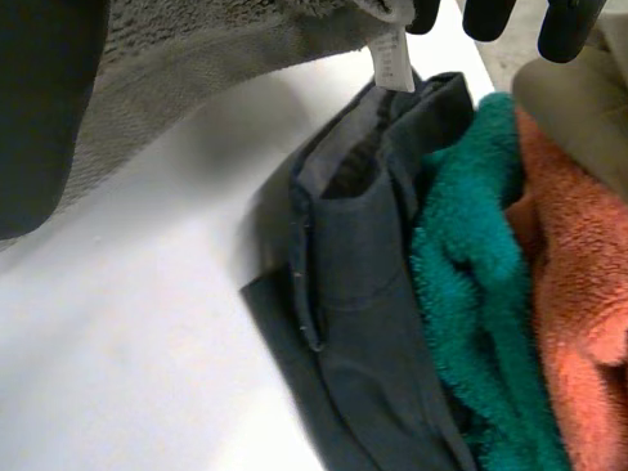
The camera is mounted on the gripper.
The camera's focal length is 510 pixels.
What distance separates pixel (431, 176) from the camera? 211mm
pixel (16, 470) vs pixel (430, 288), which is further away pixel (430, 288)
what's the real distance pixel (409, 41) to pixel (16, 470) 351mm
